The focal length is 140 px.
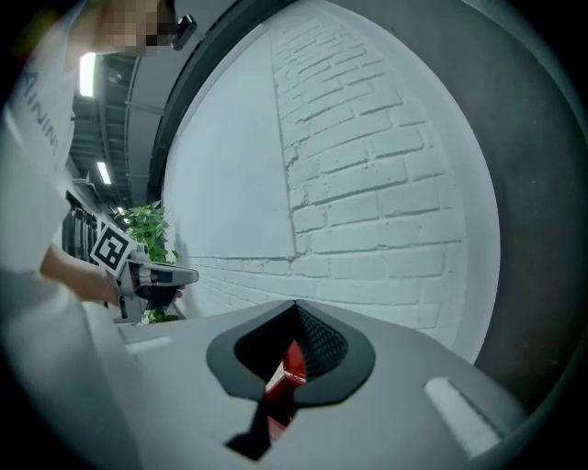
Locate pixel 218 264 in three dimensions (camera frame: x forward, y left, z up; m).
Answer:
(0.672, 0.407, -0.170)

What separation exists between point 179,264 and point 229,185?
120.8 cm

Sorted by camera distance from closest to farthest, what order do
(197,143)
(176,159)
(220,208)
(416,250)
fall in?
(416,250)
(220,208)
(197,143)
(176,159)

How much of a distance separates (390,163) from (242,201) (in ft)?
1.646

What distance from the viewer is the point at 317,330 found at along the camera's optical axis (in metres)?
0.076

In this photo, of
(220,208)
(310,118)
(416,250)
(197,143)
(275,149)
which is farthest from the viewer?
(197,143)

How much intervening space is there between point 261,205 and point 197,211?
63.3 cm

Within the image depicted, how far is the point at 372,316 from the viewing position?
27.4 cm

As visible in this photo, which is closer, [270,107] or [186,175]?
[270,107]

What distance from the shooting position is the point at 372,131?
0.834 feet

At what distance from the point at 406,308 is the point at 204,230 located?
37.74 inches

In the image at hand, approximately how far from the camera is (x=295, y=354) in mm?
388

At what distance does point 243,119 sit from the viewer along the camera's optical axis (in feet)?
1.697

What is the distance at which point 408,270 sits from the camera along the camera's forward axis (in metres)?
0.234

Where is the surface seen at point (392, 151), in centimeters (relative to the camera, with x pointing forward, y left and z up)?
(23.7, -21.0, 17.6)

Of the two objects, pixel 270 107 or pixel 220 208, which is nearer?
pixel 270 107

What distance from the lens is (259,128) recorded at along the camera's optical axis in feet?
1.508

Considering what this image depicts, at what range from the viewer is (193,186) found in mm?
869

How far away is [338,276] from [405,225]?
0.624 ft

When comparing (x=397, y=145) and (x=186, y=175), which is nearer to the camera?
(x=397, y=145)

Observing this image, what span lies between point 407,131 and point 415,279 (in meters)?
0.316

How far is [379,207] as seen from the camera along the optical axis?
0.871ft

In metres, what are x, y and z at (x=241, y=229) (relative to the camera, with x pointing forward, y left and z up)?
(0.534, 0.215, 0.011)
